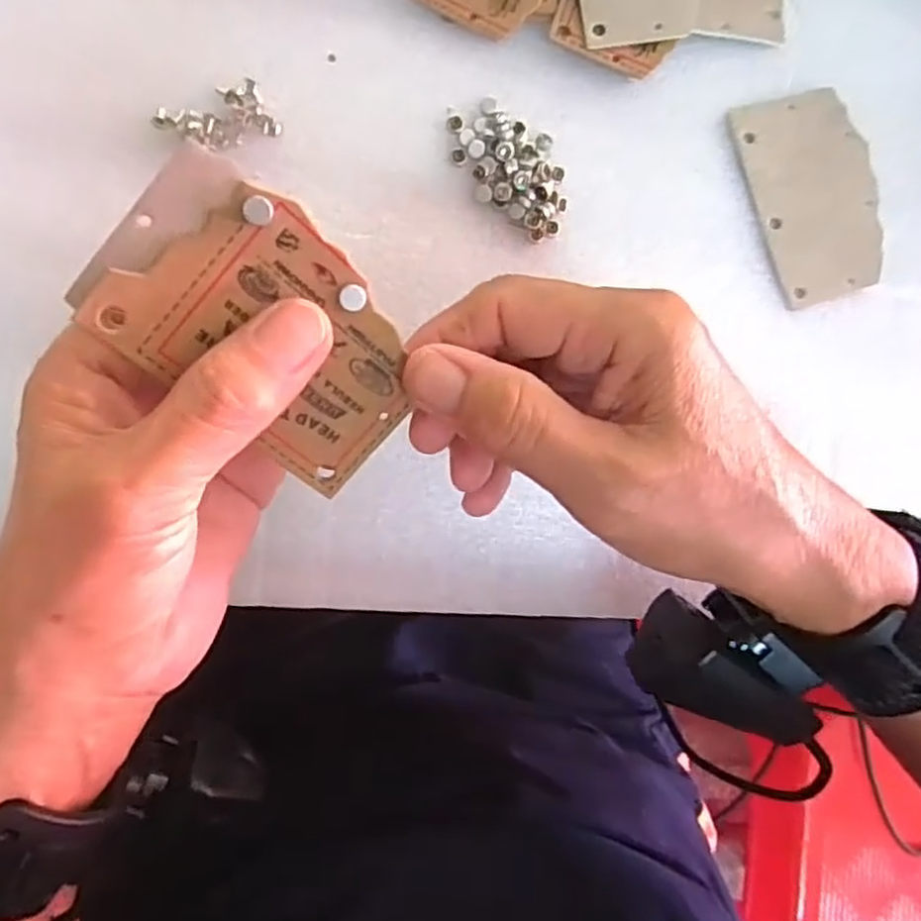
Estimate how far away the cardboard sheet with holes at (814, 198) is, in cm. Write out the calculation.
Edges: (785, 96), (846, 294)
Physical size ≈ 8.5 cm
Size in the image = √((846 − 785)² + (294 − 96)²) = 207 px
Focal length ≈ 710 px
Distance = focal length × physical size / size in the image = 710 × 8.5 / 207 = 29.2 cm
